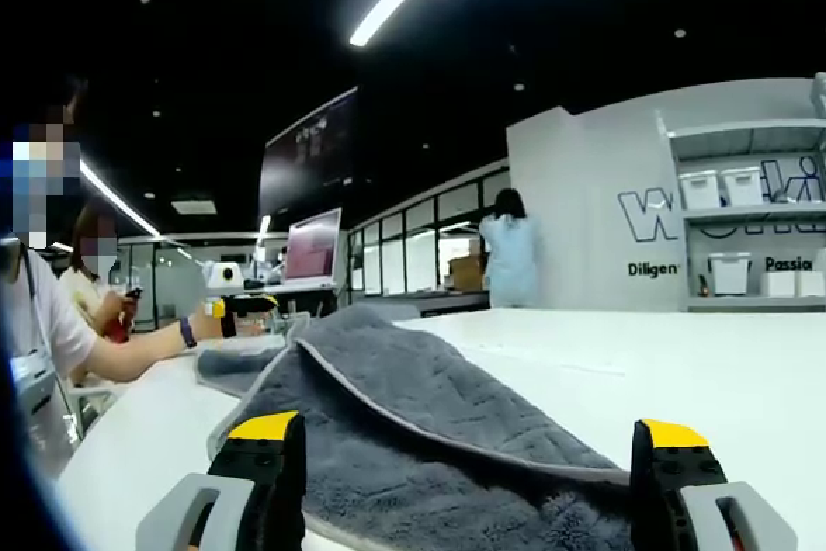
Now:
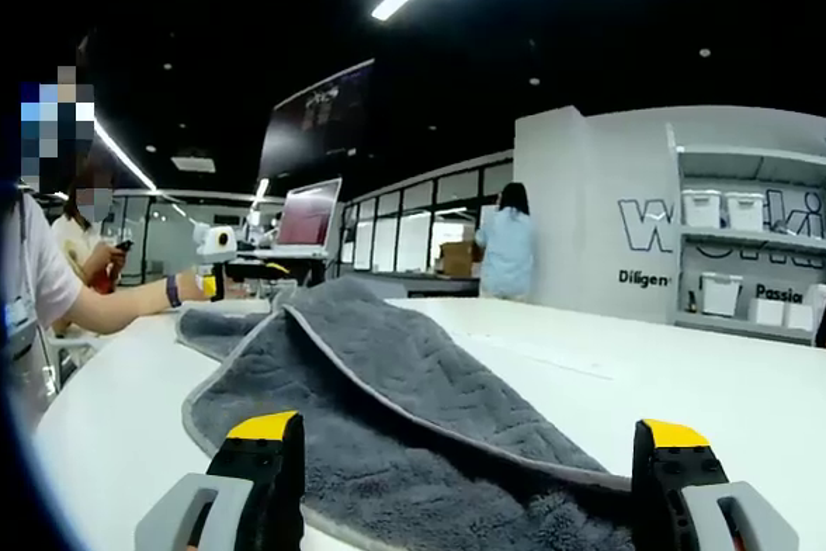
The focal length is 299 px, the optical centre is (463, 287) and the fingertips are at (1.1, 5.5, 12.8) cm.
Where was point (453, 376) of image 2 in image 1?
[463, 389]
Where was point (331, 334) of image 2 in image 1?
[342, 361]
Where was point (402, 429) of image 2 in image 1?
[417, 445]
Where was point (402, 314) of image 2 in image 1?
[410, 335]
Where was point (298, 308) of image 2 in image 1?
[309, 339]
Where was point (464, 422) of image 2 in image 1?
[475, 433]
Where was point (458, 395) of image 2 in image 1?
[469, 408]
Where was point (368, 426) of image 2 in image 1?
[385, 445]
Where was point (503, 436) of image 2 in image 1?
[513, 443]
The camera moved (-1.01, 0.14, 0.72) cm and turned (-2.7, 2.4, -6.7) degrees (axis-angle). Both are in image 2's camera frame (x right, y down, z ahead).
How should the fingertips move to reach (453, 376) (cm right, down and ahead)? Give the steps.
In image 1: (463, 389)
Lens distortion: small
Without the rotation = (463, 389) rotated by (2.7, -2.4, 6.7) degrees = (440, 372)
Shift in x = 440 - 453 = -13 px
Pixels from centre = 440 - 463 = -23 px
Depth = (focal length * move right - pixels from centre * move ahead) / shift = (299 * (-1.01) - (-23) * 0.72) / (-13) = (-301.99 - (-16.56)) / (-13) = -285.43 / (-13) = 22.0 cm
Right of the camera: about -0.8 cm
Down from the camera: about 6.7 cm
From the fingertips = (right, down, depth) - fingertips = (-0.8, 6.7, 22.0) - (1.1, 5.5, 12.8) = (-1.9, 1.2, 9.2) cm
Between the fingers? no
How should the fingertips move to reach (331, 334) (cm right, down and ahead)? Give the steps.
In image 1: (342, 361)
Lens distortion: too large to triangulate
Depth by eye: about 21.8 cm
Right of the camera: about -10.5 cm
Down from the camera: about 3.7 cm
From the fingertips = (right, down, depth) - fingertips = (-10.5, 3.7, 21.8) - (1.1, 5.5, 12.8) = (-11.6, -1.8, 9.0) cm
Between the fingers? no
